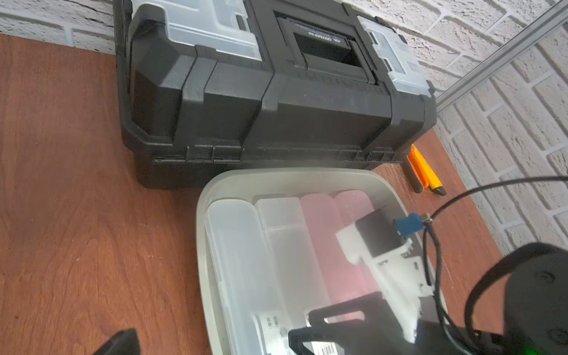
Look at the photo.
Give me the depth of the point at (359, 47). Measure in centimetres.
34.3
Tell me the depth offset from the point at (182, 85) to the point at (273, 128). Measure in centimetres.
7.7
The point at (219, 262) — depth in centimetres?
27.2
